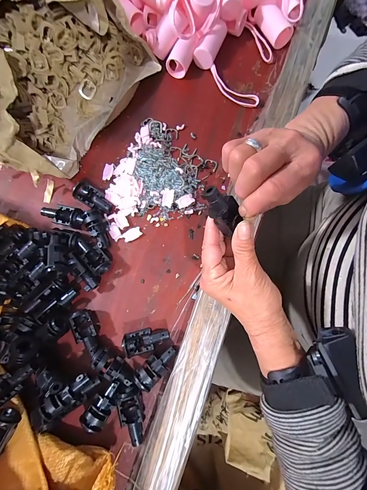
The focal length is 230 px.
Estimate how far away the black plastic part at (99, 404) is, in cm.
26.2
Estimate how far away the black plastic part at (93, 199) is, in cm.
31.5
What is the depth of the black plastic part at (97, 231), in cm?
30.4
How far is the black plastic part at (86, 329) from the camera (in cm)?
27.9
